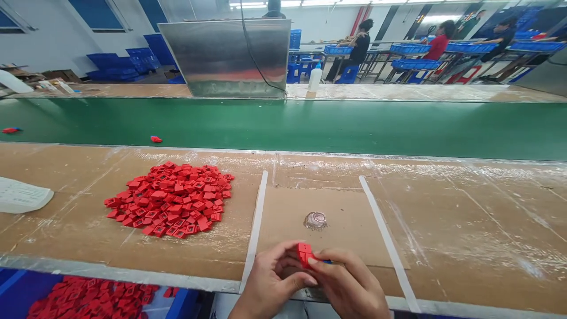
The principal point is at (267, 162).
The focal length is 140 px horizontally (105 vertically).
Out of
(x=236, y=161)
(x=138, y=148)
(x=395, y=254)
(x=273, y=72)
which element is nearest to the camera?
(x=395, y=254)

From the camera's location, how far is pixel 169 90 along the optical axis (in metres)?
1.07

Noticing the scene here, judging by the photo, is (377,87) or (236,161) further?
(377,87)

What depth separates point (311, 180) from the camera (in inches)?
15.74

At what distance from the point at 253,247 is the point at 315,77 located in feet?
3.75

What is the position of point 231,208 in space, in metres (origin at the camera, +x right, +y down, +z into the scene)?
(-0.086, 0.148, 0.341)

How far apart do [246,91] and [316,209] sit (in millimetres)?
934

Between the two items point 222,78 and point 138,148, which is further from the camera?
point 222,78

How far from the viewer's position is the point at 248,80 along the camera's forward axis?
811 millimetres

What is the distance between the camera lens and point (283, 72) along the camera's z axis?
75.2 centimetres

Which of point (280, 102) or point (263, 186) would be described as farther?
point (280, 102)

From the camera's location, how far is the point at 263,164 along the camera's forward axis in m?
0.45

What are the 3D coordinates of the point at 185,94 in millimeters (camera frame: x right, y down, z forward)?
(-582, -635, 998)

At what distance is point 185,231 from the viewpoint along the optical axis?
0.964 ft

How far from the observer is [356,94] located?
0.91 metres

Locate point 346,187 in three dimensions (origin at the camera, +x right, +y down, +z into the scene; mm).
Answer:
(212, 89, 380)

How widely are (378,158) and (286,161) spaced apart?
1.000ft

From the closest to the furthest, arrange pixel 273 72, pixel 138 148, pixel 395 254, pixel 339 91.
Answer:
pixel 395 254 < pixel 138 148 < pixel 273 72 < pixel 339 91

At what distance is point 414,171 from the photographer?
425 mm

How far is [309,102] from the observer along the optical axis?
811 millimetres

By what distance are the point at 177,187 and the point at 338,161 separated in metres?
0.46

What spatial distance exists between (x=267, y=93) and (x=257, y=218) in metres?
0.92

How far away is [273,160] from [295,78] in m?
3.73
